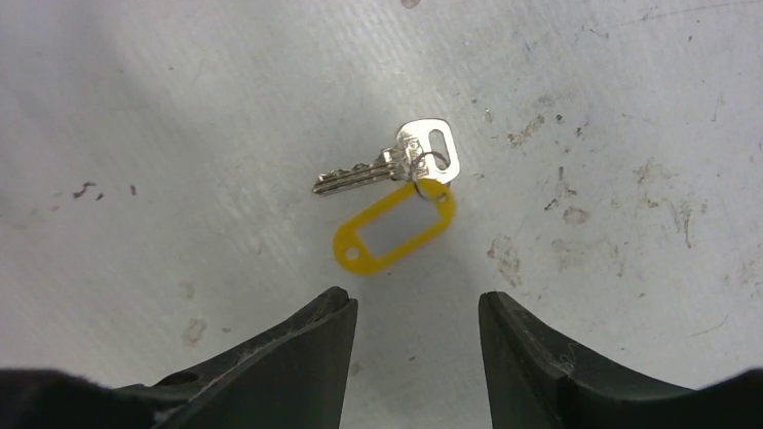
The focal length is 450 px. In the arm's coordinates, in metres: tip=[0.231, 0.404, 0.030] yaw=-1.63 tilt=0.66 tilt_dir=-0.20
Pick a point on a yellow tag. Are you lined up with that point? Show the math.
Yellow tag: at (355, 259)
Where the gripper would land, going straight down: (409, 275)
Error right in the picture ≈ -0.020 m
Error up in the picture ≈ 0.007 m
Picture right, in the arm's axes = (cos(yaw), sin(yaw)) = (cos(-1.63), sin(-1.63)) = (-0.059, -0.998)
Picture up, in the arm's axes = (-sin(yaw), cos(yaw)) = (0.998, -0.059)
Move = error right × picture right + error up × picture up = -0.020 × (-0.059, -0.998) + 0.007 × (0.998, -0.059) = (0.008, 0.020) m
New position = tip + move = (0.231, 0.404) + (0.008, 0.020) = (0.239, 0.424) m
Distance to move = √(0.008² + 0.020²) = 0.022 m
Lined up (within 0.02 m)? 0.022 ≥ 0.02, so no
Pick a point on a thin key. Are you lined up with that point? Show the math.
Thin key: at (392, 166)
Where the gripper would land, going straight down: (409, 275)
Error right in the picture ≈ -0.005 m
Error up in the picture ≈ 0.042 m
Picture right, in the arm's axes = (cos(yaw), sin(yaw)) = (cos(-1.63), sin(-1.63)) = (-0.059, -0.998)
Picture up, in the arm's axes = (-sin(yaw), cos(yaw)) = (0.998, -0.059)
Move = error right × picture right + error up × picture up = -0.005 × (-0.059, -0.998) + 0.042 × (0.998, -0.059) = (0.042, 0.003) m
New position = tip + move = (0.231, 0.404) + (0.042, 0.003) = (0.273, 0.407) m
Distance to move = √(0.042² + 0.003²) = 0.042 m
Lined up (within 0.02 m)? 0.042 ≥ 0.02, so no
